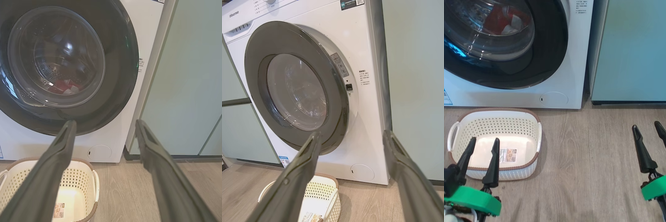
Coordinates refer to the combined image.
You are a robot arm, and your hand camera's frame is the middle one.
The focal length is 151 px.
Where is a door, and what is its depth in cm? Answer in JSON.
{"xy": [336, 93], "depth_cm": 48.0}
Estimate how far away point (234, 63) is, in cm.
64.6
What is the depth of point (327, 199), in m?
0.660
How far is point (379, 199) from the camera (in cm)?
64.4
